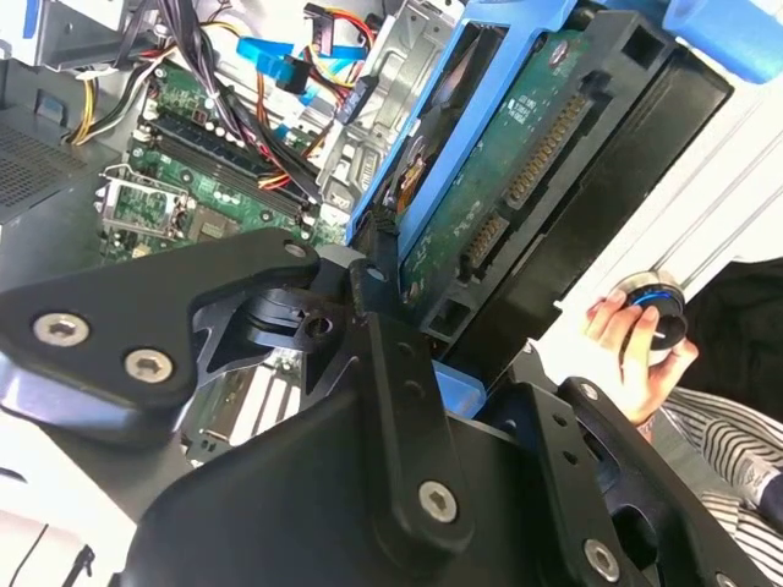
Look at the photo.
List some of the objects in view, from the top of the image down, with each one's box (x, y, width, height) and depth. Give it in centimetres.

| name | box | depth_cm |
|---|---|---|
| black cable bundle | [158, 0, 163, 202] | 26.7 |
| green motherboard | [104, 66, 241, 197] | 42.1 |

